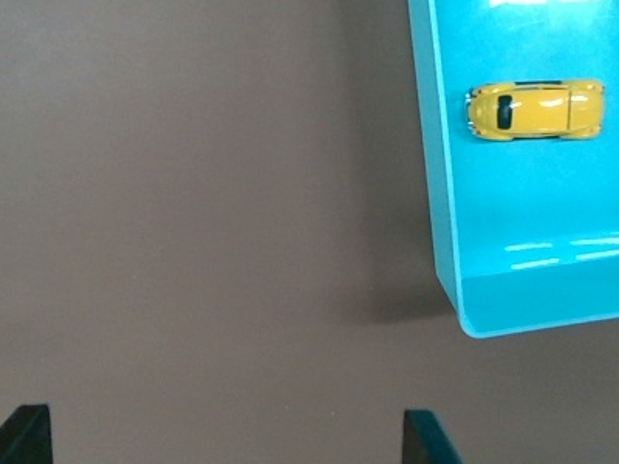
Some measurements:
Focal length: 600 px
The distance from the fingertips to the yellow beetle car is 38.0 centimeters.
